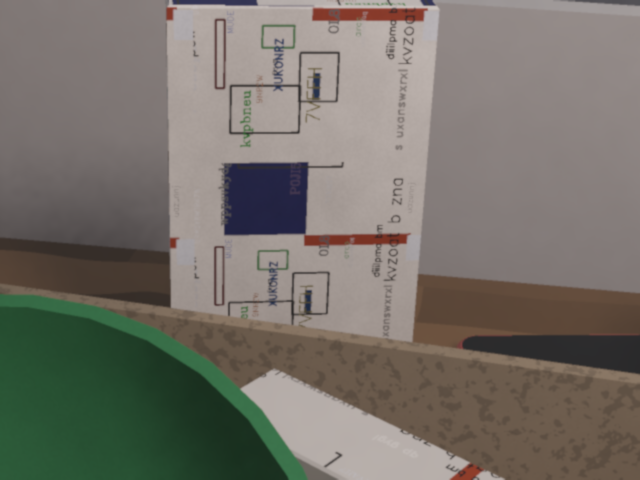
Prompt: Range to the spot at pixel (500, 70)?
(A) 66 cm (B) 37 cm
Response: (A)

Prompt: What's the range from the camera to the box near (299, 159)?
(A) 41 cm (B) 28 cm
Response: (A)

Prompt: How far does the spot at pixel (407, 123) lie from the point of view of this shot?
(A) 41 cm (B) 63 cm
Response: (A)

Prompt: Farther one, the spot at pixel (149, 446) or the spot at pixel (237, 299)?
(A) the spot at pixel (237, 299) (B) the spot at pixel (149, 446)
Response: (A)

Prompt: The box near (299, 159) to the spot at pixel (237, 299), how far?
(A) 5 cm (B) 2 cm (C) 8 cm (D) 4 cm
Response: (A)

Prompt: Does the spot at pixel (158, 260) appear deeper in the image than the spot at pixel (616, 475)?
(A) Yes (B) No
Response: (A)

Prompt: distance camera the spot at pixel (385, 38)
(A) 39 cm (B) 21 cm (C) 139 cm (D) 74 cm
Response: (A)

